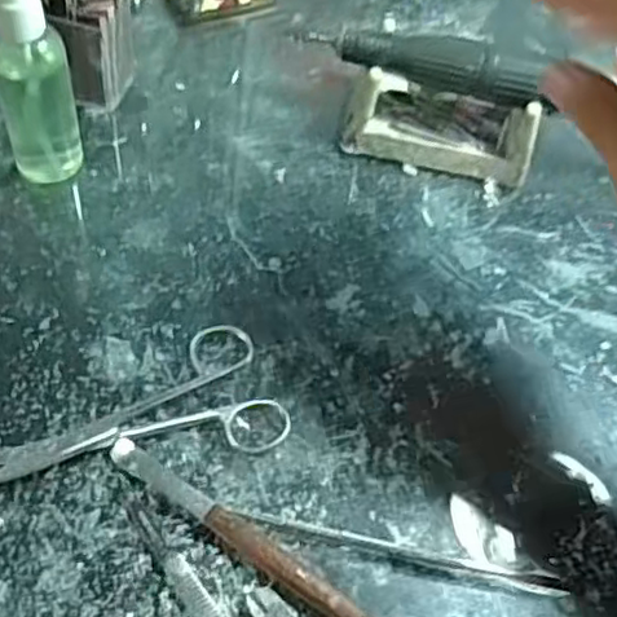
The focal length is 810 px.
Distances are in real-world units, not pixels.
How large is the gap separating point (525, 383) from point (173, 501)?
0.559 feet

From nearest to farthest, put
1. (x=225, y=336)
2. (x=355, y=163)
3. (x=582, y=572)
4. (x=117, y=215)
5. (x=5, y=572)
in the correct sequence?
(x=5, y=572), (x=582, y=572), (x=225, y=336), (x=117, y=215), (x=355, y=163)

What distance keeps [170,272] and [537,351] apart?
0.586ft

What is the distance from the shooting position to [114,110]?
0.448 meters

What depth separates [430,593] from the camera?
1.036 ft

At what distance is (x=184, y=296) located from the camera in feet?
1.261

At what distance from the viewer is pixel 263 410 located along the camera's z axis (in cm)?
35.1

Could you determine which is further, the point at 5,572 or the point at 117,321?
the point at 117,321

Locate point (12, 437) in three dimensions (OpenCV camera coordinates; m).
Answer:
(-0.126, 0.055, 0.331)

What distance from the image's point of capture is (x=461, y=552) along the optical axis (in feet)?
1.063

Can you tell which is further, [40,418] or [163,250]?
[163,250]

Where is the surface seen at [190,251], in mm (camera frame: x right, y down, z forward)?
(-58, -27, 401)

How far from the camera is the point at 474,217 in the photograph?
0.437 m

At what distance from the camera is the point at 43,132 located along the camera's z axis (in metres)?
0.407

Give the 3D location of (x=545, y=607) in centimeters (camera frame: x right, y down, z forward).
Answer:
(9.4, 11.9, 31.7)

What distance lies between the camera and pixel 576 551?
334 mm

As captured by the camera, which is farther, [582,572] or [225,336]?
[225,336]

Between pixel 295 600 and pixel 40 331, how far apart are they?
167 mm

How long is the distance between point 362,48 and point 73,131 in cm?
15.2

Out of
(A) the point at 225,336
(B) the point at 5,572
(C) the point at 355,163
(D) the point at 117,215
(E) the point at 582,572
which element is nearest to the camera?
(B) the point at 5,572

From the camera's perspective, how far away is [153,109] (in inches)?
17.90

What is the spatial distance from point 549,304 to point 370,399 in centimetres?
10.8

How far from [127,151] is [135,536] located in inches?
8.43
